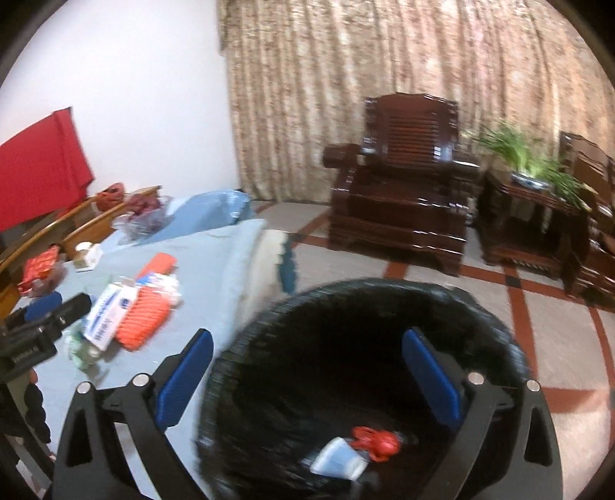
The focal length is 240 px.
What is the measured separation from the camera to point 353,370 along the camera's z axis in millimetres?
352

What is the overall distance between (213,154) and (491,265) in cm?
265.2

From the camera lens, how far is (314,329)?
1.039 ft

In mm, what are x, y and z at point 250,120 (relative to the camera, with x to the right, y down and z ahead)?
(-629, -1536, 2174)

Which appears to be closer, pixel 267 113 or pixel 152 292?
pixel 152 292

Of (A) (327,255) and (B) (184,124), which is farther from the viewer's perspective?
(B) (184,124)

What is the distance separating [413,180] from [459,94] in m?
0.86

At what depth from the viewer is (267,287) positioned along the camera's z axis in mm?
439

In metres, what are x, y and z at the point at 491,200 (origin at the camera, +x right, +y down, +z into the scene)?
(1.357, -0.452, 1.312)

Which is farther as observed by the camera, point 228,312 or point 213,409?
point 228,312

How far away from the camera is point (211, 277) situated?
413 mm

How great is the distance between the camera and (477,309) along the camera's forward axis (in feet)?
0.78

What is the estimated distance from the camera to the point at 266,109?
2022 mm

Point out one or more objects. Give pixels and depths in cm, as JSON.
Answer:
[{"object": "black bin", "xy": [346, 331], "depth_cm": 32.7}, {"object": "curtain", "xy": [384, 77], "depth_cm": 134.9}, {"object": "pale blue-white packet", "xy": [338, 458], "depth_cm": 28.7}, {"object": "dark wooden armchair", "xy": [400, 185], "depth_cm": 137.3}, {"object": "crumpled red scrap", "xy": [377, 442], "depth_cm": 31.5}]

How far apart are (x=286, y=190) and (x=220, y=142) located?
94.4 centimetres

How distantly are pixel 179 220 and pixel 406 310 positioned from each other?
818 millimetres

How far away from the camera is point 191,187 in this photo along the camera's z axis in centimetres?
205.9

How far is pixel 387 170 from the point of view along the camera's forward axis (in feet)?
5.13
